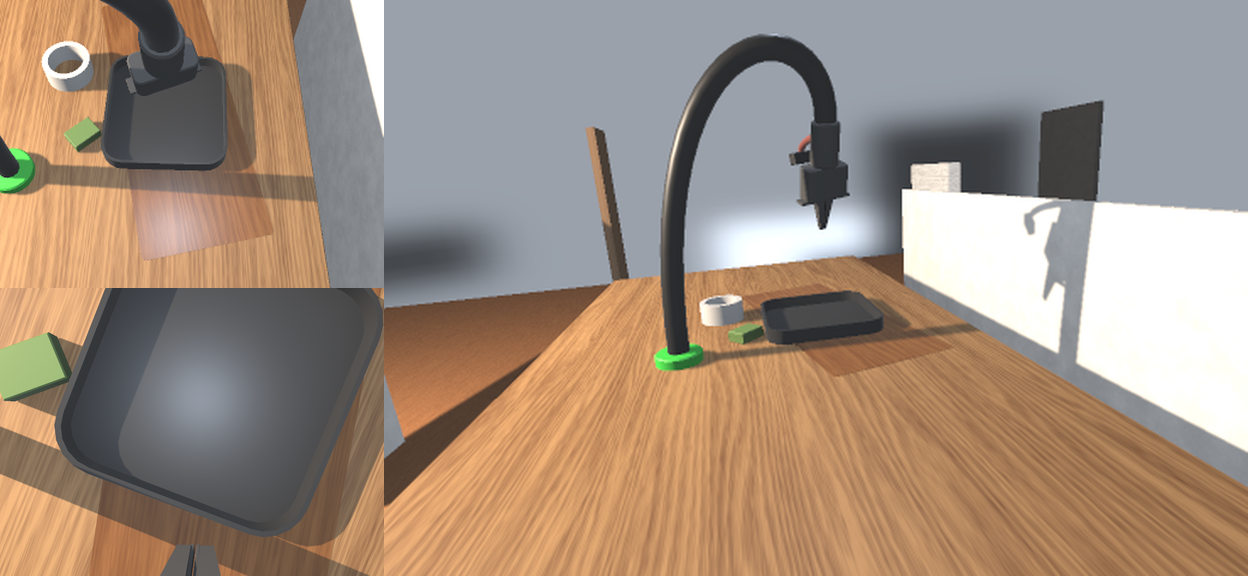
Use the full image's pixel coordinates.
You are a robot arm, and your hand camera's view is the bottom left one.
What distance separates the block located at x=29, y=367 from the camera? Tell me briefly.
Depth: 309 mm.
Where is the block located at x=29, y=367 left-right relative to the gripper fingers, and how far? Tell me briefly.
Approximately 168 mm to the left.
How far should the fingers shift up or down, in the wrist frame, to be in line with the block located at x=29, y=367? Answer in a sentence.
It's 27 mm up.
